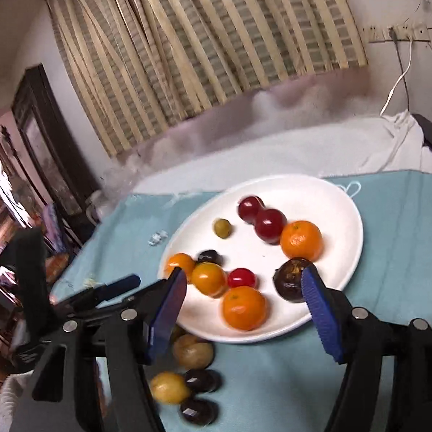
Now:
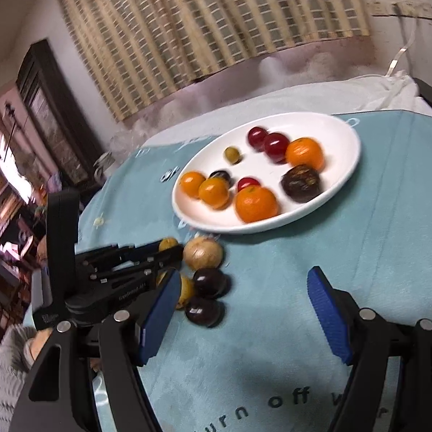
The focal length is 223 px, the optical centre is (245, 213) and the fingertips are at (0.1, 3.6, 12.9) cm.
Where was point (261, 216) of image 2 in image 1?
[251, 325]
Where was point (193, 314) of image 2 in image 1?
[189, 416]
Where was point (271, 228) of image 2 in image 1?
[263, 337]
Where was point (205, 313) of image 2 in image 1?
[200, 415]
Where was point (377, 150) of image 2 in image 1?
[381, 229]
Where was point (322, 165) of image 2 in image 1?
[319, 252]
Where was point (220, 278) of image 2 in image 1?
[211, 380]
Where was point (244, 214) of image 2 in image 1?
[233, 322]
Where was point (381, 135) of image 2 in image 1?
[385, 208]
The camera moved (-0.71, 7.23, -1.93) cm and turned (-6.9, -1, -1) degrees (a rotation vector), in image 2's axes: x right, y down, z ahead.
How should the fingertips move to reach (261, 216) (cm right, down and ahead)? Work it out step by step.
Match in image 1: (251, 325)
Lens distortion: too large to triangulate
Depth ≈ 20.9 cm
Right of the camera = (x - centre x) · depth / focal length = (261 - 245) · 20.9 / 223 = 1.5 cm
Down from the camera = (y - centre y) · depth / focal length = (216 - 213) · 20.9 / 223 = 0.3 cm
Offset = (right, down, depth) - fingertips = (1.5, 0.3, 20.9) - (0.1, 3.6, 12.9) = (1.4, -3.3, 8.0) cm
Between the fingers? no
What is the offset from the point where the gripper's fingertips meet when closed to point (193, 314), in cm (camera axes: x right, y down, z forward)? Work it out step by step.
Match in image 1: (189, 416)
Lens distortion: too large to triangulate
Depth ≈ 16.6 cm
Right of the camera ≈ -4.3 cm
Down from the camera ≈ 8.3 cm
Offset = (right, down, depth) - fingertips = (-4.3, 8.3, 16.6) - (0.1, 3.6, 12.9) = (-4.4, 4.7, 3.7) cm
Between the fingers? no
